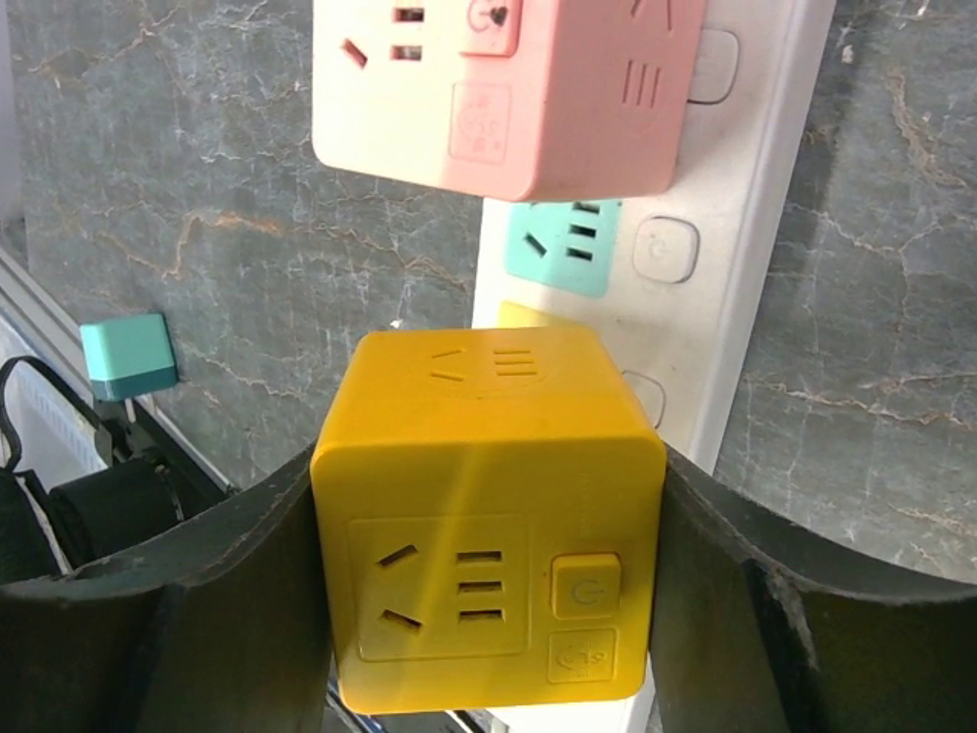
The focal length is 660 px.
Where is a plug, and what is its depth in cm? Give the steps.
Pixel: (489, 518)
Edge pixels: (317, 526), (660, 508)
Size in the image = sqrt((660 - 317)^2 + (526 - 508)^2) = 343 px
Actual size: about 5.7 cm
Distance = focal length * actual size / size in the image = 660 * 5.7 / 343 = 11.0 cm
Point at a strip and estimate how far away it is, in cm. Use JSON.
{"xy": [710, 306], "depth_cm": 16.0}
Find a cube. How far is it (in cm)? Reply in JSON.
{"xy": [504, 92], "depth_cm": 11.1}
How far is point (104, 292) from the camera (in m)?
0.433
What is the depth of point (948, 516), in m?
0.167
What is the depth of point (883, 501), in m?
0.175
